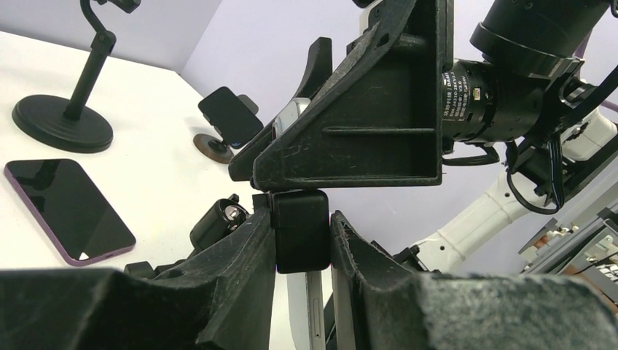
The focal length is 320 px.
Query: Is the phone stand at pixel <57, 119> left or right of the robot hand?
Options: left | right
Result: left
Query: How far away along the pointing direction is the phone stand at pixel <57, 119> from the gripper fingertips?
Options: 14.5 cm | 23.9 cm
Result: 23.9 cm
